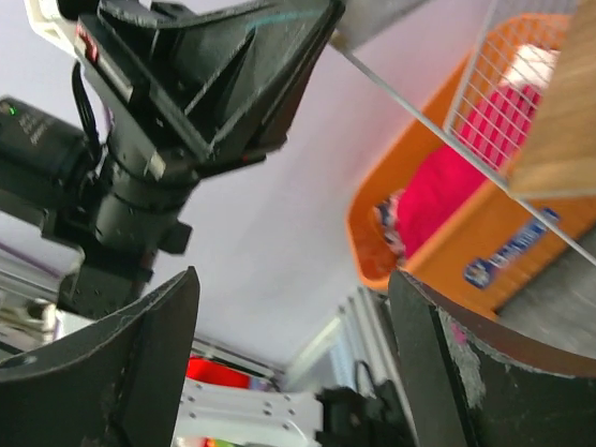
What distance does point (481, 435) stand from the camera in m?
0.08

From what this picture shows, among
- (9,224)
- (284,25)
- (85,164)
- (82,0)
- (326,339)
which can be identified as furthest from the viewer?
(326,339)

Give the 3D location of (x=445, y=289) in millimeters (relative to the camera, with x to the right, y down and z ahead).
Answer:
(175, 79, 495)

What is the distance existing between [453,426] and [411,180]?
60.5cm

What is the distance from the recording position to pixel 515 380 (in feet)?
0.21

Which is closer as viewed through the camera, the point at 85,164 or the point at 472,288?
the point at 85,164

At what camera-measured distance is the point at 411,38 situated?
0.60 m

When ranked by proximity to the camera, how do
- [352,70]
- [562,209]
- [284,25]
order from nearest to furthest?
[284,25], [562,209], [352,70]

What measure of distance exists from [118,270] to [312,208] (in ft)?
1.56

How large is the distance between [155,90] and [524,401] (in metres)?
0.19

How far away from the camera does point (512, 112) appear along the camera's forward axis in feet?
1.76

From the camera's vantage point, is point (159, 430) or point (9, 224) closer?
point (159, 430)

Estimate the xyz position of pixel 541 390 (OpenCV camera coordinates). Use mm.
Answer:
(34, 24, 58)

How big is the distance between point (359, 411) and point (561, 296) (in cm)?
28.1

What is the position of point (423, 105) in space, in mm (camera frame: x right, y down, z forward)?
(200, -187, 661)

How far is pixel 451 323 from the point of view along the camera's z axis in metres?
0.10

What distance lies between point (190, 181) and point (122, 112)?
56 mm

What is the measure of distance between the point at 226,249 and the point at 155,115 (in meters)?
0.57

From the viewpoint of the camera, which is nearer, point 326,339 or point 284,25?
point 284,25

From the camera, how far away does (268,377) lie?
888mm

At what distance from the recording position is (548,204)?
0.45 metres

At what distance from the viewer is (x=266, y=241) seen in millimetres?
759

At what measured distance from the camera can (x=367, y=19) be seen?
176 mm
